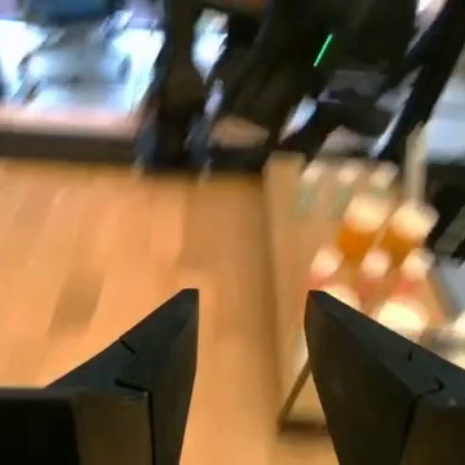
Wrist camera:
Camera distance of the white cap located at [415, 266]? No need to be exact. Approximately 17 inches.
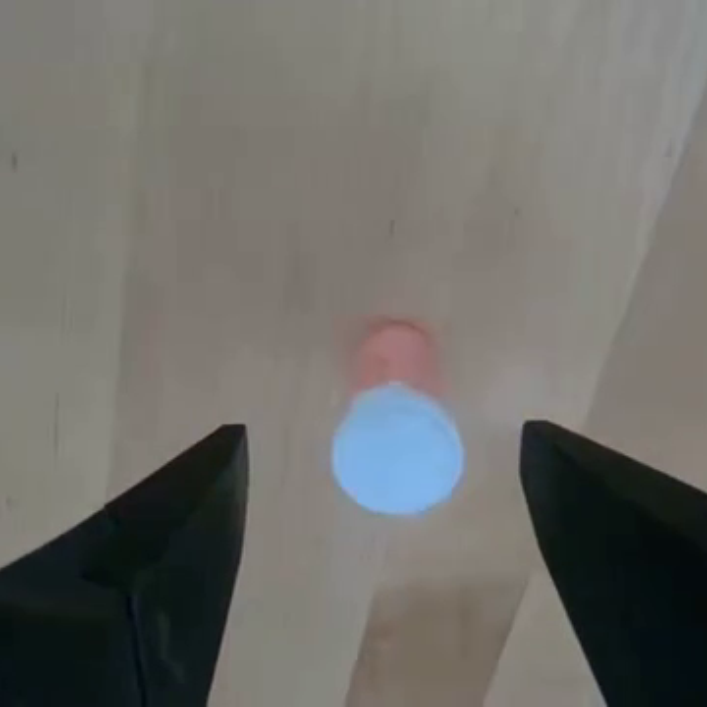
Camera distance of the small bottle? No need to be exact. Approximately 5 inches.
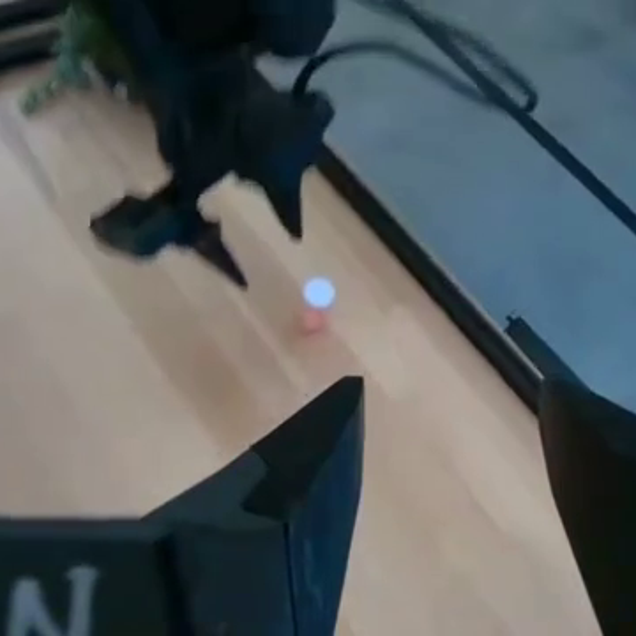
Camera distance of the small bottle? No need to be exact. Approximately 19 inches.
